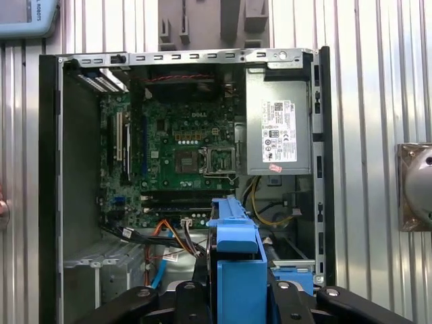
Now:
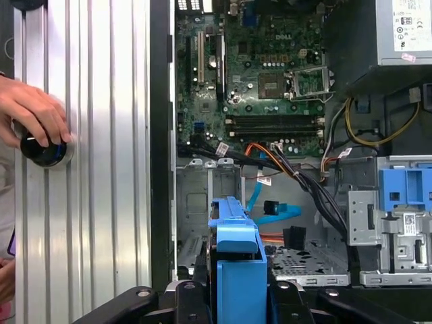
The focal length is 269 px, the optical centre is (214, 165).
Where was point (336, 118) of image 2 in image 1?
[245, 193]
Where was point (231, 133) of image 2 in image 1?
[145, 210]
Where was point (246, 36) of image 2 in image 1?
[164, 114]
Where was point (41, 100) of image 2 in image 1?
out of view
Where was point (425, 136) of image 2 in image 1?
[306, 228]
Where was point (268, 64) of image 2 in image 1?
[183, 142]
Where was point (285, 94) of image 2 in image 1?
[199, 170]
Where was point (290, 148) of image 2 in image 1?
[202, 222]
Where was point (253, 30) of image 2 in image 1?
[170, 108]
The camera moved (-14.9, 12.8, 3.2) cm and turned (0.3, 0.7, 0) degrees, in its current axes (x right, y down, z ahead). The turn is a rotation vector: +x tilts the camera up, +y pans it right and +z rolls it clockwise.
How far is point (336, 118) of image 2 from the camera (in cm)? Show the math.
In image 1: (245, 193)
Lens distortion: small
Without the rotation = (245, 193) rotated by (-0.3, -0.7, 0) degrees = (242, 194)
Shift in x = 242 - 336 = -94 px
Pixels from centre = 242 - 214 = 28 px
Depth = (focal length · move right - pixels from centre · move ahead) / shift = (269 · (-14.9) - 28 · 3.2) / (-94) = (-4008.1 - 89.6) / (-94) = -4097.7 / (-94) = 43.6 cm
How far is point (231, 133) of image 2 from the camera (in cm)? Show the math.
In image 1: (145, 210)
Lens distortion: small
Without the rotation = (145, 210) rotated by (-0.3, -0.7, 0) degrees = (141, 212)
Shift in x = 141 - 231 = -90 px
Pixels from centre = 141 - 214 = -73 px
Depth = (focal length · move right - pixels from centre · move ahead) / shift = (269 · (-14.9) - (-73) · 3.2) / (-90) = (-4008.1 - (-233.6)) / (-90) = -3774.5 / (-90) = 41.9 cm
